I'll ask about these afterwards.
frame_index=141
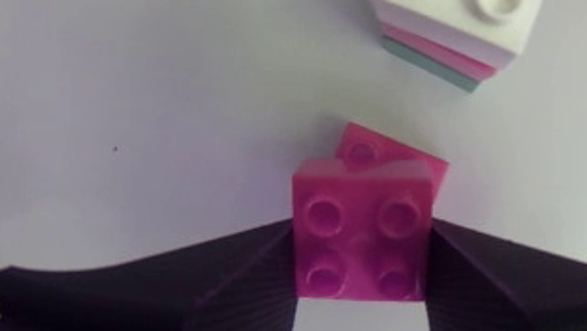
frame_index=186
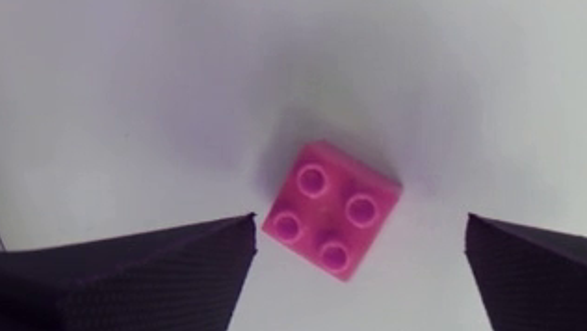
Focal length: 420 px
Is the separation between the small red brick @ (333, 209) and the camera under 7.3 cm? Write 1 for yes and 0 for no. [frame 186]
0
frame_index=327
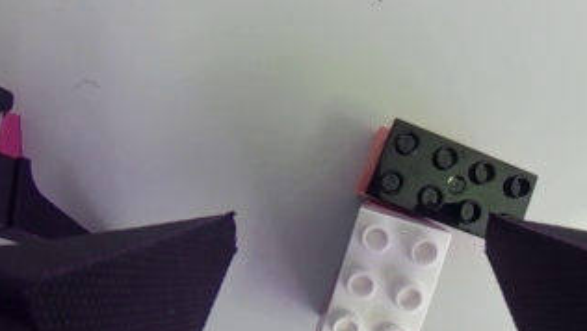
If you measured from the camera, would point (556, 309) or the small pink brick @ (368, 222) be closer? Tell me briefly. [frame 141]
It looks like point (556, 309) is nearer.
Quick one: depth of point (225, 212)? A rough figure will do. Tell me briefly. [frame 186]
The camera is 15 cm from point (225, 212).
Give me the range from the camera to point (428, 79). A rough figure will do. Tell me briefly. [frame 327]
Estimated at 20 cm.
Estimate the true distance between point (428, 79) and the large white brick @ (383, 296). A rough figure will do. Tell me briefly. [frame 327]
It comes to 11 cm.
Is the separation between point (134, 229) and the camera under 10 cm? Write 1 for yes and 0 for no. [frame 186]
0
